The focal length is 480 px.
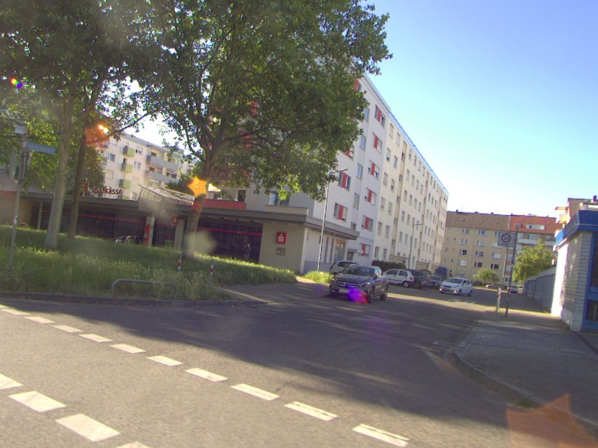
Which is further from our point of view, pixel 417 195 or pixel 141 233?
pixel 417 195

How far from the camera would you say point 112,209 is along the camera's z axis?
141 feet

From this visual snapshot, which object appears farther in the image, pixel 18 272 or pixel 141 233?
pixel 141 233

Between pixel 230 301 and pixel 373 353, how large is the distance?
19.4 feet

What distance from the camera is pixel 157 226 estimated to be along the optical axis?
41624 millimetres

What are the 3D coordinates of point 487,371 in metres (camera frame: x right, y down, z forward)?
(2.97, 2.27, 7.80)

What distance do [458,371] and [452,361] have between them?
3.48 feet

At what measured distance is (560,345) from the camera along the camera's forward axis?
13751mm

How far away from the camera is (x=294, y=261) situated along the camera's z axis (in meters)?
35.4

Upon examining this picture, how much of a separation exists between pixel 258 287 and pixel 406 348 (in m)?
10.0

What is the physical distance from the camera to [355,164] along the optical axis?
150 ft

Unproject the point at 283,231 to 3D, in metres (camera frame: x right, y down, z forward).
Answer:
(-1.20, 0.50, 35.97)

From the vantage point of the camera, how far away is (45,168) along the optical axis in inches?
1314

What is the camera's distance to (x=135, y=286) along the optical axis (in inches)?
451

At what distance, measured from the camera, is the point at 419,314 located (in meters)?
18.1

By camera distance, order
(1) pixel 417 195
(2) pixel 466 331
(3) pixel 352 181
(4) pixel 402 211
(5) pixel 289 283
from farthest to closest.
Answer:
1. (1) pixel 417 195
2. (4) pixel 402 211
3. (3) pixel 352 181
4. (5) pixel 289 283
5. (2) pixel 466 331

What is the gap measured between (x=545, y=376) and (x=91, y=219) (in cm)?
4328

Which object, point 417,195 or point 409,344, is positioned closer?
point 409,344

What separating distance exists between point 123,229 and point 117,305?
34.1 m

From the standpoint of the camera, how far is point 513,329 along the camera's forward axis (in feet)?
56.2

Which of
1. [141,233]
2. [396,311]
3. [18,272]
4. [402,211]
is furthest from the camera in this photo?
[402,211]

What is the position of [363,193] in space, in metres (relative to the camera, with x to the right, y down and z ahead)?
(6.43, -2.90, 49.29)

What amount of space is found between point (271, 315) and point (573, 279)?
1354 centimetres
